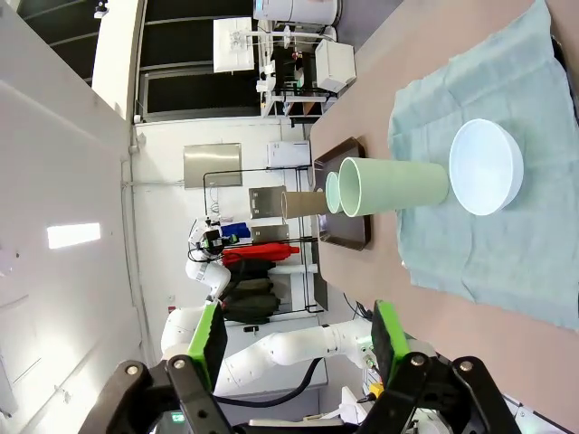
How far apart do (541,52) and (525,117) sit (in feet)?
0.27

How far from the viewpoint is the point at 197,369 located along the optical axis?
99 mm

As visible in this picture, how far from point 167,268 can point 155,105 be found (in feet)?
7.51

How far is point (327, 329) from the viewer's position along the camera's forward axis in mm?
1069

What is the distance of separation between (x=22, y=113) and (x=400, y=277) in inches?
92.66

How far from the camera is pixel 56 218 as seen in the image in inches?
82.15

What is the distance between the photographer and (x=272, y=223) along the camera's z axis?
4580 millimetres

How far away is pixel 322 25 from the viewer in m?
3.14

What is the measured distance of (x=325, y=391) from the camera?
4.73m

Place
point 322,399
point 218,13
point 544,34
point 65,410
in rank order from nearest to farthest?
point 544,34, point 65,410, point 218,13, point 322,399

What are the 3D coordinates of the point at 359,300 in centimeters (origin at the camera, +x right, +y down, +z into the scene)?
(18.4, 21.5, 89.3)

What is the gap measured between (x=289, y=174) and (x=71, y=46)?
3.93m

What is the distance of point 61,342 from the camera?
74.56 inches

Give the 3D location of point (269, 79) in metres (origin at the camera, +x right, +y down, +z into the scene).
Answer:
(-0.230, -1.340, 2.835)

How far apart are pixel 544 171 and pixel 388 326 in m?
0.31

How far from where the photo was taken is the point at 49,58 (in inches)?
69.49

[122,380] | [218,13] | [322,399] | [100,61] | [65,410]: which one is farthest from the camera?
[322,399]

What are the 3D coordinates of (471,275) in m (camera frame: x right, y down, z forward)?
(0.249, 0.072, 0.410)

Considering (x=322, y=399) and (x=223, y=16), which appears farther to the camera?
(x=322, y=399)

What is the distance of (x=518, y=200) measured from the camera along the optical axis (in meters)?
0.33

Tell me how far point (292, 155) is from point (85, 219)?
277.6cm

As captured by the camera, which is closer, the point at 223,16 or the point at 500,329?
the point at 500,329
